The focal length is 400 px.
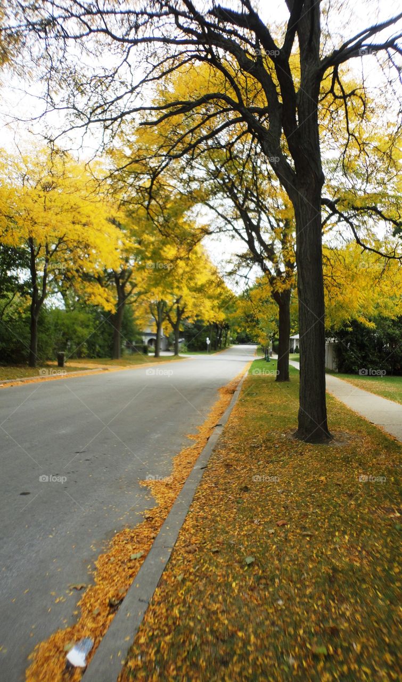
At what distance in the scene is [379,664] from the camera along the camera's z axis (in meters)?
2.01

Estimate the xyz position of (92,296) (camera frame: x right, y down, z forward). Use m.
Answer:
(-6.16, -2.52, 22.45)

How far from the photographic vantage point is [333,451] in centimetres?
570

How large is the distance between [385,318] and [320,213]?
14.3m

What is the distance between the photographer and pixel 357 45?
18.9 ft

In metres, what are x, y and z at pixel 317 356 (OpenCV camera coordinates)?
(1.82, 0.25, 6.18)

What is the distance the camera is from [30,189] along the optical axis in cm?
1465

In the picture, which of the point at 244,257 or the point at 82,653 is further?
the point at 244,257

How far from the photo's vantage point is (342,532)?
3.38 metres

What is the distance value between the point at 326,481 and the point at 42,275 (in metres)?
20.8

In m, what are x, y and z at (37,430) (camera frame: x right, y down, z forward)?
(-2.98, 1.63, 7.21)

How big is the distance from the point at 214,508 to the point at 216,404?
7763 millimetres

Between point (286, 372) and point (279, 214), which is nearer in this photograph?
point (279, 214)

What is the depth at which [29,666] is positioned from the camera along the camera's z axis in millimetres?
2158

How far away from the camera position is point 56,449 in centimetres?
612

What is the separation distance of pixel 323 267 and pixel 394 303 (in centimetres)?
530

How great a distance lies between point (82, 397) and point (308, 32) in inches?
376

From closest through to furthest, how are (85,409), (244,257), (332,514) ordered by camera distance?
(332,514)
(85,409)
(244,257)

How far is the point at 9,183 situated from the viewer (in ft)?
46.9

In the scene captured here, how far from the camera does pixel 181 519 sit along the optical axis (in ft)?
12.5

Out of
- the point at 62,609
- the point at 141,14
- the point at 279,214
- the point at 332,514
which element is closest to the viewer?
the point at 62,609

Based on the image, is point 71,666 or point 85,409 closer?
point 71,666

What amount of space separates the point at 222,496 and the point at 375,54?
23.0 feet
